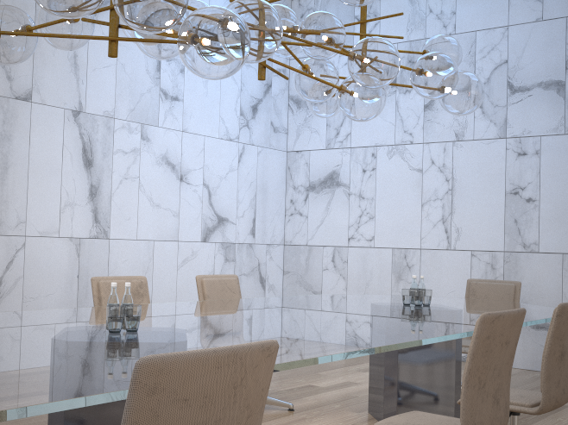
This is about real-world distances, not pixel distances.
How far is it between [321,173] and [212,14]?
7110 millimetres

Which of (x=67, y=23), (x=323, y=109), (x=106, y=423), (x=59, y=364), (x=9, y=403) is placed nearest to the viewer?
(x=9, y=403)

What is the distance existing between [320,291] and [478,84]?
5454 millimetres

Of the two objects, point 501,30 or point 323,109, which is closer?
point 323,109

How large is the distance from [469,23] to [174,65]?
11.1 ft

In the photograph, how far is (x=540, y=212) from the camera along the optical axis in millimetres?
8214

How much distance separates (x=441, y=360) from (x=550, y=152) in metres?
3.69

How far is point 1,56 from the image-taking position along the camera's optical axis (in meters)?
3.54

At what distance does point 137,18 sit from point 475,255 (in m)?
6.57

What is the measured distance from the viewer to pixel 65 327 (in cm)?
347

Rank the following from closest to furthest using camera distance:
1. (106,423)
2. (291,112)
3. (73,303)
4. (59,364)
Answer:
(59,364), (106,423), (73,303), (291,112)

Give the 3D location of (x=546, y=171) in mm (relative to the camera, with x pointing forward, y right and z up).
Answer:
(8199, 2790, 440)

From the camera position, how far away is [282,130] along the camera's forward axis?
33.5ft

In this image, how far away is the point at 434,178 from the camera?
8969mm

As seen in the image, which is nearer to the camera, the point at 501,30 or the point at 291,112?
the point at 501,30

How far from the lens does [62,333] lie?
3.24 metres

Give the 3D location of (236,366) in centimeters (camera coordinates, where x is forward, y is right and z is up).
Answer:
(184, -11, -37)

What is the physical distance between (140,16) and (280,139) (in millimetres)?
7444

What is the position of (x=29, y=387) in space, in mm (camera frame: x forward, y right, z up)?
(2043, -684, -471)

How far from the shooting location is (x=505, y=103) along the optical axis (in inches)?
335

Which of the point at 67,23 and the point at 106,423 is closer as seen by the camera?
the point at 106,423

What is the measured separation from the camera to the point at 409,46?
925 centimetres

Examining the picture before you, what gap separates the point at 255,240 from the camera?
9.74m
